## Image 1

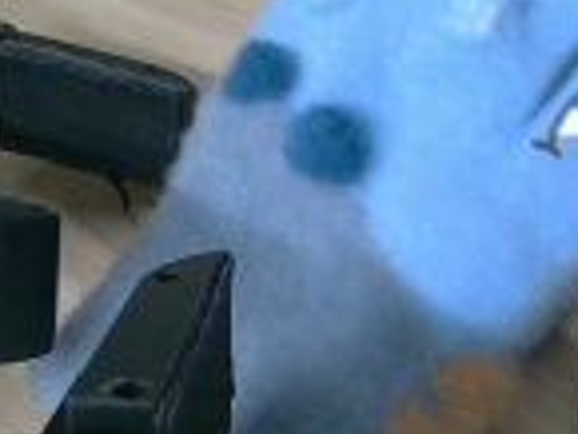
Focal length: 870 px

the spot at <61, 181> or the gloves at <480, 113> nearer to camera gloves at <480, 113>
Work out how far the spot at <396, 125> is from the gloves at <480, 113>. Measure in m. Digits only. 0.013
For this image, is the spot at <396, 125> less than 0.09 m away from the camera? no
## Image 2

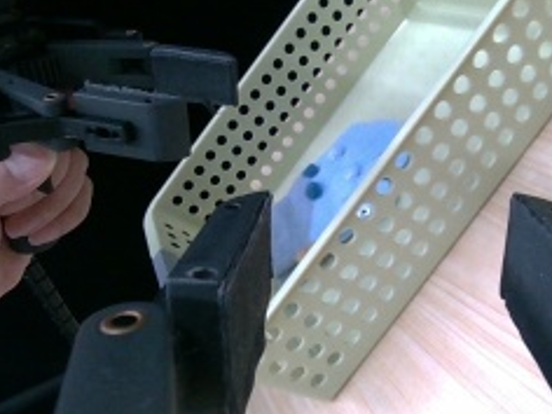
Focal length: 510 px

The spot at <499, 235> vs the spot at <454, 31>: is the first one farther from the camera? no
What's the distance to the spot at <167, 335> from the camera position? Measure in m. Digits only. 0.068
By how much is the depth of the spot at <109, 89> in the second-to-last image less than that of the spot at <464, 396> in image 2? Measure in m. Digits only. 0.066
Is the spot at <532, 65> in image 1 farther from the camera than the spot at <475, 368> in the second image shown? no
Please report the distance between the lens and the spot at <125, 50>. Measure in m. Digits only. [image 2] 0.247
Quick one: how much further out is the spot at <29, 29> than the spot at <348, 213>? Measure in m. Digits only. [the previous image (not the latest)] 0.113
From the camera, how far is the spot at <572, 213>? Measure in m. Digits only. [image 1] 0.119
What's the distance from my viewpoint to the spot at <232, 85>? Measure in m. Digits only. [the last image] 0.238
